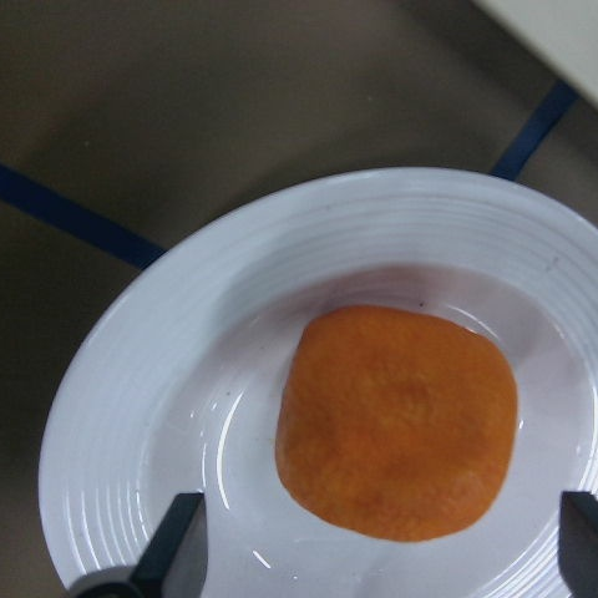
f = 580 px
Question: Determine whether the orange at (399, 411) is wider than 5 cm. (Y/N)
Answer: Y

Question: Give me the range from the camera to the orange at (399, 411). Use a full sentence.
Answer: Along the camera's viewing axis, the orange at (399, 411) is 17.8 cm out.

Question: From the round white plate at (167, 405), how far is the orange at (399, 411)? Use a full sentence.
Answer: A straight line from the round white plate at (167, 405) to the orange at (399, 411) would be 7.6 cm long.

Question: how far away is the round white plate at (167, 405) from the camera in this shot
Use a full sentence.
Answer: From the viewpoint of this photo, the round white plate at (167, 405) is 18.9 cm away.

